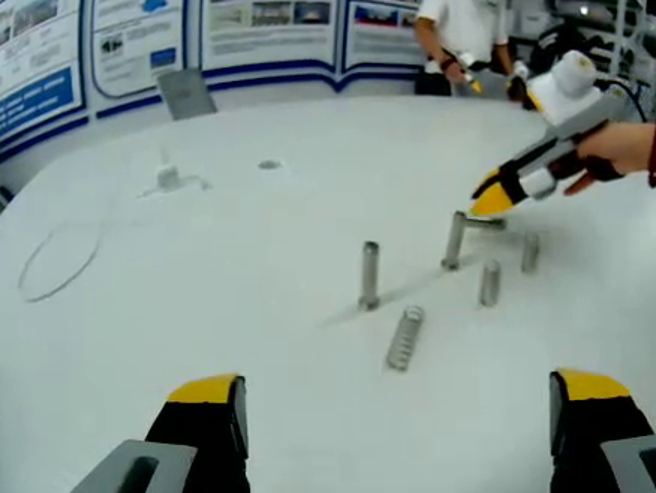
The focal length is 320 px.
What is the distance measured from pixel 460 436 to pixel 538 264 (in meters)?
0.213

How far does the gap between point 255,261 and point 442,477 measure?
0.245 metres

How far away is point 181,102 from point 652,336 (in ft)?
5.338

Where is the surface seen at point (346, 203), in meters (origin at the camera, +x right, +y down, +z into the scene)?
(0.023, -0.055, 0.400)

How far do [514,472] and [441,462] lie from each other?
0.046 m

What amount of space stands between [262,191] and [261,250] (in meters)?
0.145

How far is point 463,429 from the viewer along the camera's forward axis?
0.519 ft

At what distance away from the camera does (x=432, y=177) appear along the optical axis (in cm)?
46.3

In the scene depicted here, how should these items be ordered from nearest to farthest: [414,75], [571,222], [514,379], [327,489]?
1. [327,489]
2. [514,379]
3. [571,222]
4. [414,75]

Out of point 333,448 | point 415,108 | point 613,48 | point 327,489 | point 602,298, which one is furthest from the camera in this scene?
point 613,48

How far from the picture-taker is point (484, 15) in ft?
3.706

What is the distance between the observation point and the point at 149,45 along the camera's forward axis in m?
1.503

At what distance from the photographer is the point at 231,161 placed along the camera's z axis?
1.798 ft

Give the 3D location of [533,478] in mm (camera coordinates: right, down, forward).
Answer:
(108, 140, 118)

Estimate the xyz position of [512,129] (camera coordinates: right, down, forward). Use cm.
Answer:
(54.2, -35.2, 78.4)

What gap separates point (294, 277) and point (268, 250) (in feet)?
0.172

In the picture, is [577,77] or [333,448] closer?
[333,448]

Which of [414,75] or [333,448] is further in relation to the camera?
[414,75]

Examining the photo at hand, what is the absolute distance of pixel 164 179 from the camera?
42.6cm

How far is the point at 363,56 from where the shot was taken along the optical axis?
2.109 meters

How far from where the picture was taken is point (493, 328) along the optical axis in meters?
0.220

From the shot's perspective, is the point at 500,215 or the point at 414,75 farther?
the point at 414,75

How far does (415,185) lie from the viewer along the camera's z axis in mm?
444
